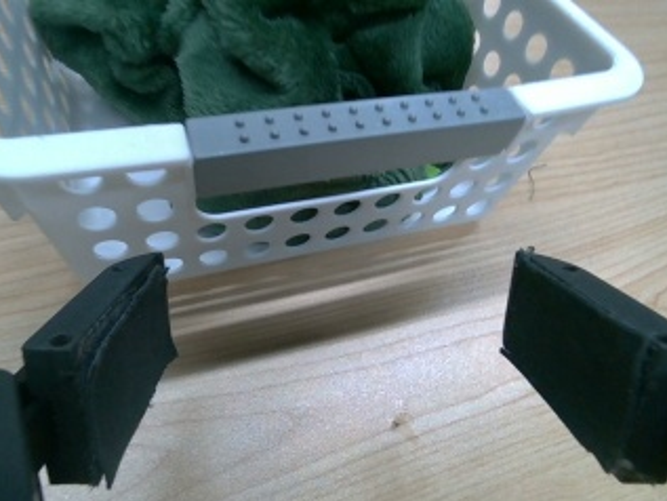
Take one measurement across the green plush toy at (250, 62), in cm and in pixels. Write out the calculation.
Actual size ≈ 15.2 cm
Edge pixels: (64, 62), (470, 62)
Size in the image = 470 - 64 = 406 px
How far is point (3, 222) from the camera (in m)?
0.165
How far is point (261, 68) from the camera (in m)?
0.113
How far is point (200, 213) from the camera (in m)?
0.123
